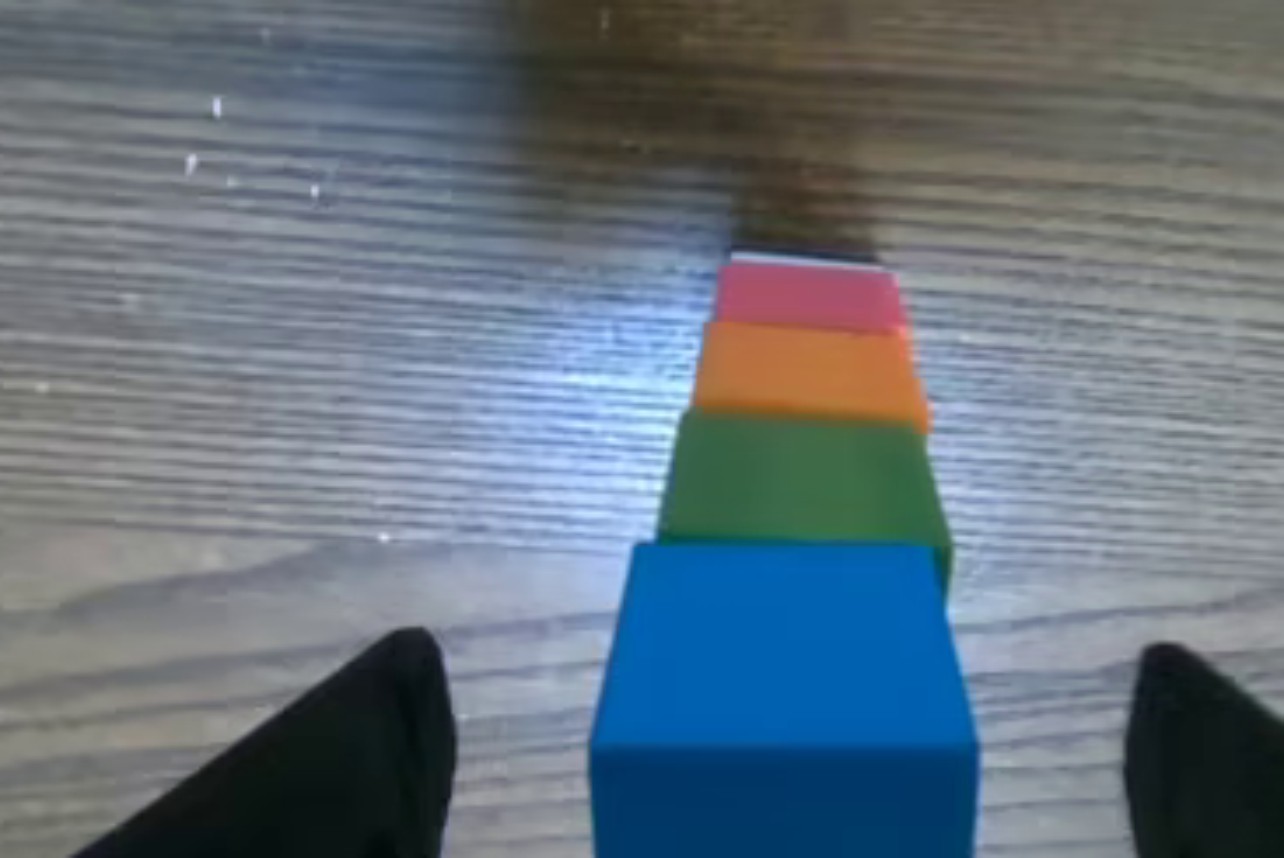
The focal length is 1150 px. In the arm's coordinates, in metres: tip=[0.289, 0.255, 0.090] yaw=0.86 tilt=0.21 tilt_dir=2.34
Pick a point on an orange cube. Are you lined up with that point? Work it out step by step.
Orange cube: pixel (813, 365)
Spot straight below the gripper: (785, 700)
Error right in the picture ≈ 0.003 m
Error up in the picture ≈ 0.018 m
Picture right, in the arm's axes = (cos(yaw), sin(yaw)) = (cos(0.86), sin(0.86)) = (0.652, 0.758)
Picture up, in the arm's axes = (-sin(yaw), cos(yaw)) = (-0.758, 0.652)
Move = error right × picture right + error up × picture up = 0.003 × (0.652, 0.758) + 0.018 × (-0.758, 0.652) = (-0.012, 0.014) m
Goal = tip + move = (0.289, 0.255) + (-0.012, 0.014) = (0.277, 0.269) m
Distance to move = √((-0.012)² + 0.014²) = 0.018 m
Lined up (within 0.02 m)? 0.018 < 0.02, so yes
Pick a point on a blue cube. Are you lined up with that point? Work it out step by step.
Blue cube: pixel (785, 779)
Spot straight below the gripper: (785, 700)
Error right in the picture ≈ 0.000 m
Error up in the picture ≈ 0.009 m, ignoring height (the point only appears below the landing spot because of the viewpoint)
Picture right, in the arm's axes = (cos(yaw), sin(yaw)) = (cos(0.86), sin(0.86)) = (0.652, 0.758)
Picture up, in the arm's axes = (-sin(yaw), cos(yaw)) = (-0.758, 0.652)
Move = error right × picture right + error up × picture up = 0.000 × (0.652, 0.758) + 0.009 × (-0.758, 0.652) = (-0.007, 0.006) m
Goal = tip + move = (0.289, 0.255) + (-0.007, 0.006) = (0.282, 0.261) m
Distance to move = √((-0.007)² + 0.006²) = 0.009 m
Lined up (within 0.02 m)? 0.009 < 0.02, so yes
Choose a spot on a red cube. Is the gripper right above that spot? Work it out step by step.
Red cube: pixel (813, 292)
Spot straight below the gripper: (785, 700)
Error right in the picture ≈ 0.004 m
Error up in the picture ≈ 0.020 m
Picture right, in the arm's axes = (cos(yaw), sin(yaw)) = (cos(0.86), sin(0.86)) = (0.652, 0.758)
Picture up, in the arm's axes = (-sin(yaw), cos(yaw)) = (-0.758, 0.652)
Move = error right × picture right + error up × picture up = 0.004 × (0.652, 0.758) + 0.020 × (-0.758, 0.652) = (-0.013, 0.016) m
Goal = tip + move = (0.289, 0.255) + (-0.013, 0.016) = (0.276, 0.271) m
Distance to move = √((-0.013)² + 0.016²) = 0.021 m
Lined up (within 0.02 m)? 0.021 ≥ 0.02, so no
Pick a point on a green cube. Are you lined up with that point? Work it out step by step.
Green cube: pixel (802, 478)
Spot straight below the gripper: (785, 700)
Error right in the picture ≈ 0.002 m
Error up in the picture ≈ 0.015 m
Picture right, in the arm's axes = (cos(yaw), sin(yaw)) = (cos(0.86), sin(0.86)) = (0.652, 0.758)
Picture up, in the arm's axes = (-sin(yaw), cos(yaw)) = (-0.758, 0.652)
Move = error right × picture right + error up × picture up = 0.002 × (0.652, 0.758) + 0.015 × (-0.758, 0.652) = (-0.010, 0.011) m
Goal = tip + move = (0.289, 0.255) + (-0.010, 0.011) = (0.279, 0.266) m
Distance to move = √((-0.010)² + 0.011²) = 0.015 m
Lined up (within 0.02 m)? 0.015 < 0.02, so yes
